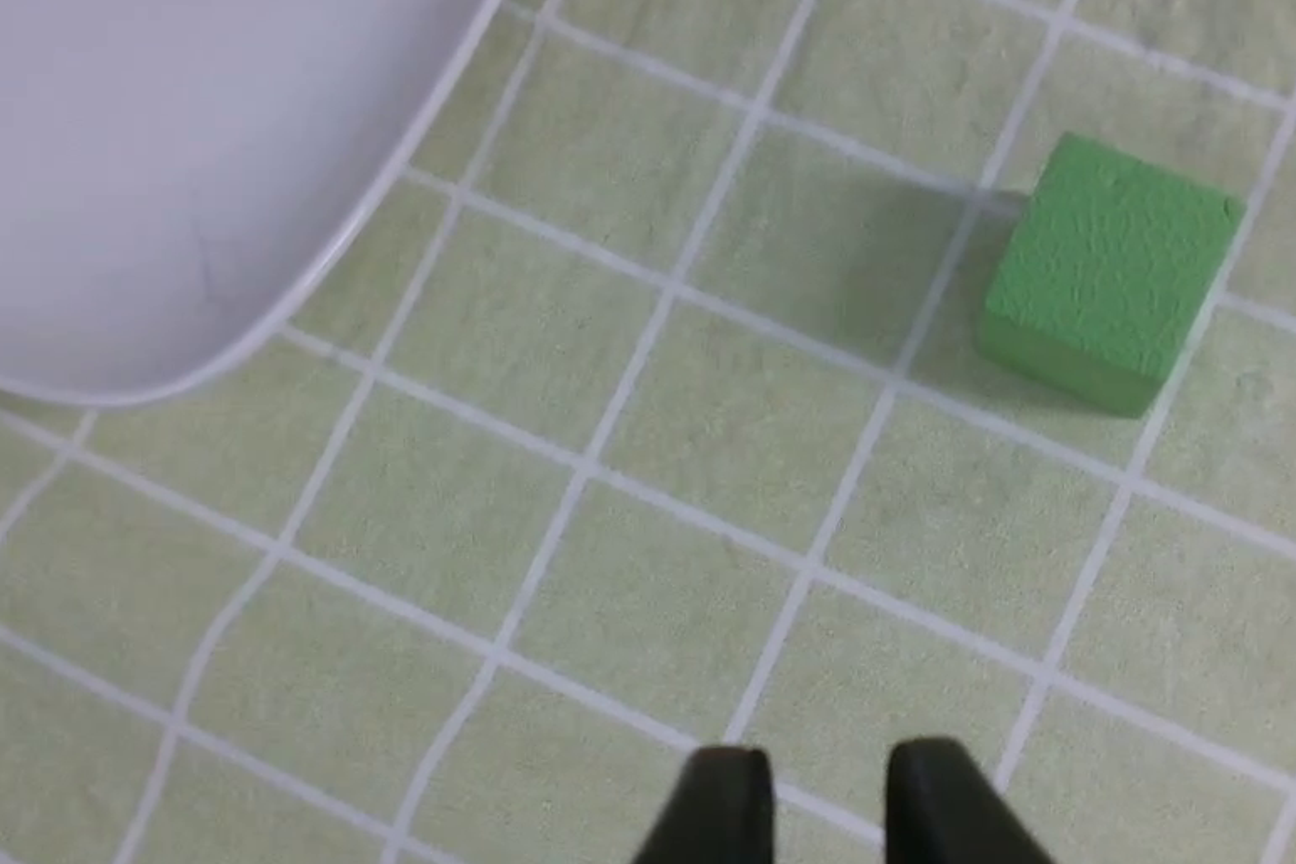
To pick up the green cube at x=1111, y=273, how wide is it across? 1.4in
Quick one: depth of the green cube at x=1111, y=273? 10.5in
